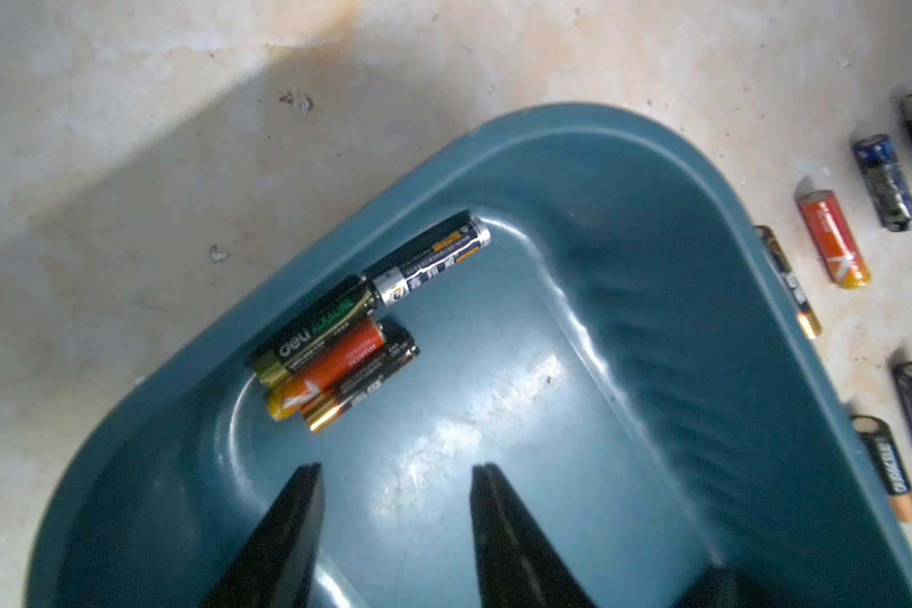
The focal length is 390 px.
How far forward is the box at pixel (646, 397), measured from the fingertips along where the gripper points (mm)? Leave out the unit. 52
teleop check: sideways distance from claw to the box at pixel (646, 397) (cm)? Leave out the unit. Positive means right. 9
